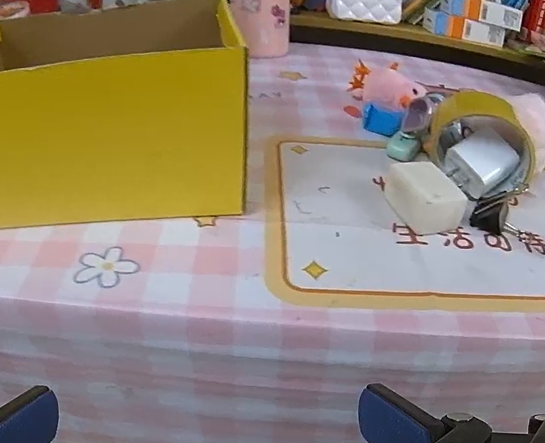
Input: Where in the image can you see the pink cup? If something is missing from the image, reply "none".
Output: (x=260, y=2)
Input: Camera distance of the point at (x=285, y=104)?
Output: 49.0 cm
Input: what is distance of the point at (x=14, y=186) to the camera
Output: 27.5 cm
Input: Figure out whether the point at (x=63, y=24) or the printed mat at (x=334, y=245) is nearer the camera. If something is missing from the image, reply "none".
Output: the printed mat at (x=334, y=245)
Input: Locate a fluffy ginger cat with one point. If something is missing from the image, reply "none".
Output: none
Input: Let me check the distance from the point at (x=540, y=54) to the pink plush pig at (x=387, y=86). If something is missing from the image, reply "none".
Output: 39.6 cm
